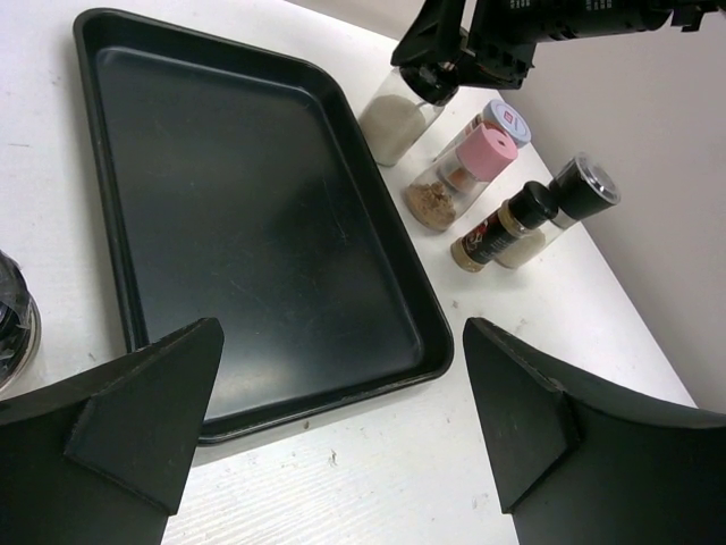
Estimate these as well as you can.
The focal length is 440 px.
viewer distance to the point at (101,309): 0.25 m
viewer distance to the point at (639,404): 0.07 m
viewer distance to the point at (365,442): 0.30 m
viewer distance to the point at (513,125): 0.47 m
